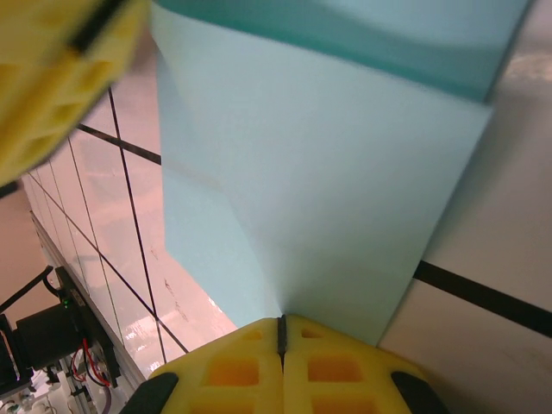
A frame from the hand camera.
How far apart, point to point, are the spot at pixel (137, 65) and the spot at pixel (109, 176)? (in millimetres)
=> 84
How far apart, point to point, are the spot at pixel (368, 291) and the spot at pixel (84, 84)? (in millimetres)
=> 72
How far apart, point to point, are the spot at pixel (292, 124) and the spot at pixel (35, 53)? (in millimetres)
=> 44
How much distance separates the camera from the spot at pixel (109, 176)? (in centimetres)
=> 18.2
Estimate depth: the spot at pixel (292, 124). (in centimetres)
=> 7.1
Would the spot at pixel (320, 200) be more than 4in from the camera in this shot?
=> No
